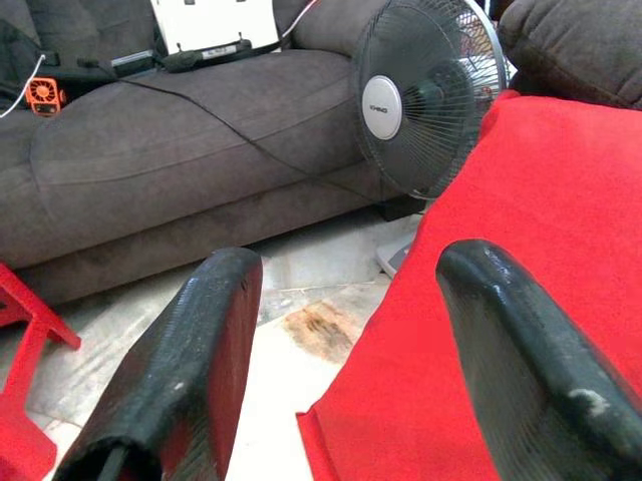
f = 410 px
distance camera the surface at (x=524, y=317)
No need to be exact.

About 7cm.

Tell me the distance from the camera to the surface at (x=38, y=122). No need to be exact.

About 81cm.

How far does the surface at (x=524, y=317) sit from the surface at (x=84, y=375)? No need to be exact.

About 91cm.

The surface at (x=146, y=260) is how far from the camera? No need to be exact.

About 87cm.

